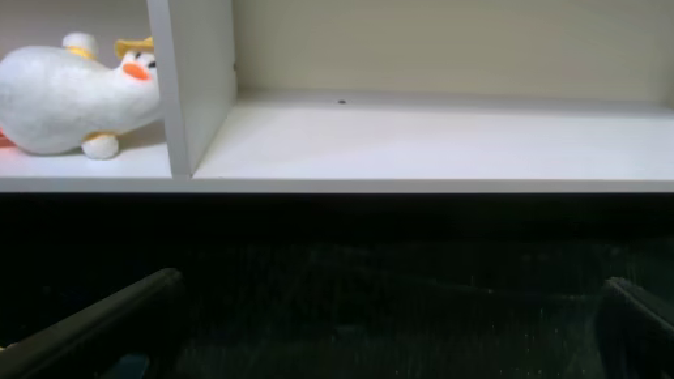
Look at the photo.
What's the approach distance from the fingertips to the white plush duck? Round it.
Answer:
19 centimeters
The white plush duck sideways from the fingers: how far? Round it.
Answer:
23 centimeters to the left
